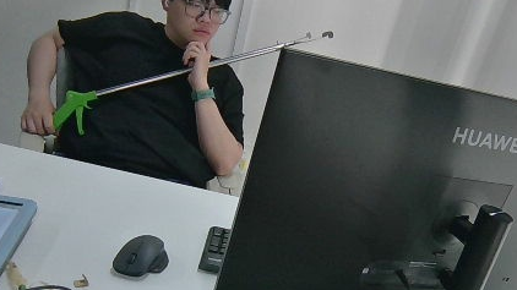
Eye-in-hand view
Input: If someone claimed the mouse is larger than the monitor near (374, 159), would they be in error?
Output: yes
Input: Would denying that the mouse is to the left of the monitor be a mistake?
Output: yes
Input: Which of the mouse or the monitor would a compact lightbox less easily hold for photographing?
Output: the monitor
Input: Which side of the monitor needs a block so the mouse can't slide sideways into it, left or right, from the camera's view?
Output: left
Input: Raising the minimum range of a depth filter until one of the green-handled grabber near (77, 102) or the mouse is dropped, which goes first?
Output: the mouse
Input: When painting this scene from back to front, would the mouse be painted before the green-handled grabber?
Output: no
